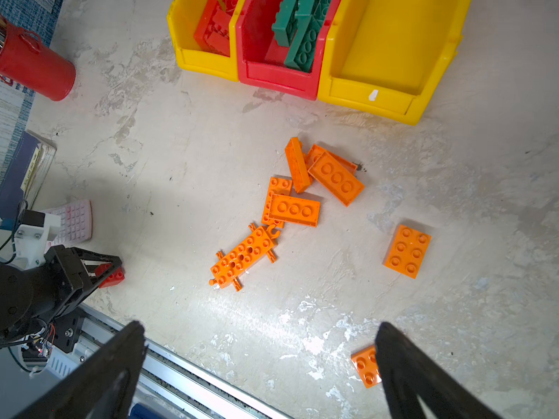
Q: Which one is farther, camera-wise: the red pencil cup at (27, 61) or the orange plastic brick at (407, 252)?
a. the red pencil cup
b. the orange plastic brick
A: a
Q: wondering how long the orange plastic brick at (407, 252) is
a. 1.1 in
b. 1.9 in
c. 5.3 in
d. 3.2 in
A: b
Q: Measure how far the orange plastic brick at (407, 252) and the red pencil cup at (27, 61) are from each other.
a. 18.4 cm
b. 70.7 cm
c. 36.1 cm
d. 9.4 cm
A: b
